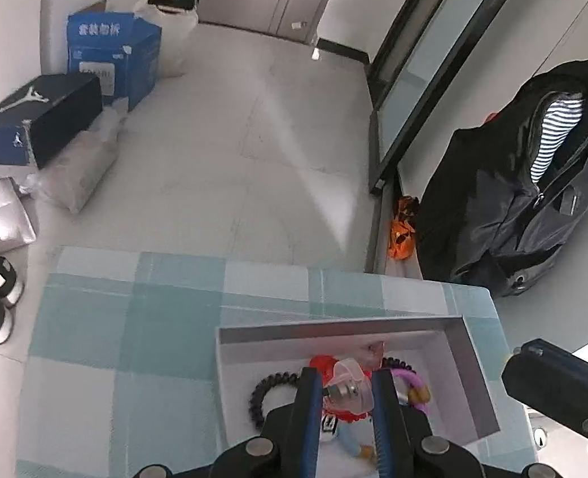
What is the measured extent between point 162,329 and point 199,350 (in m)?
0.03

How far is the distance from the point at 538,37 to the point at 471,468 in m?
0.85

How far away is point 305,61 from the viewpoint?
1.83 meters

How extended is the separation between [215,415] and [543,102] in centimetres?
42.7

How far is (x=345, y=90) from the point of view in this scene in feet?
5.55

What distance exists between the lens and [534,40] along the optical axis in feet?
1.78

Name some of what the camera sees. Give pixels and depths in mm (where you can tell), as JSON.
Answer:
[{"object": "teal-and-white checked tablecloth", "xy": [119, 363], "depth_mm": 212}, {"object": "open grey box", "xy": [463, 367], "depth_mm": 228}, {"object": "black beaded bracelet", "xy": [260, 395]}, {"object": "pink-and-red trinket", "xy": [347, 390], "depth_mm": 114}]

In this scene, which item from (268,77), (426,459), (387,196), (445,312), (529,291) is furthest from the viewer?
(268,77)

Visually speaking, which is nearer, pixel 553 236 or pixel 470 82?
pixel 553 236

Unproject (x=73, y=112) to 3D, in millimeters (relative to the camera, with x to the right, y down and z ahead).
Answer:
(-585, -353, 737)

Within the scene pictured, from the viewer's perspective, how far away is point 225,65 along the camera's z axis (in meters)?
1.54

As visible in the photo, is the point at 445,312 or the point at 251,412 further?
the point at 445,312

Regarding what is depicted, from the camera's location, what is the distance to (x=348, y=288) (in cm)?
30.4

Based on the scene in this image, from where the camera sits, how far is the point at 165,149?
3.359 ft

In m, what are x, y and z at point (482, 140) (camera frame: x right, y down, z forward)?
(0.281, -0.164, 0.467)

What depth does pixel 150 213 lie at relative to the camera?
0.85 meters

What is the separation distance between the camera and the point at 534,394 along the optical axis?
0.09m

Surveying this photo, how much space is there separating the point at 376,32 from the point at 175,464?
2.41 meters
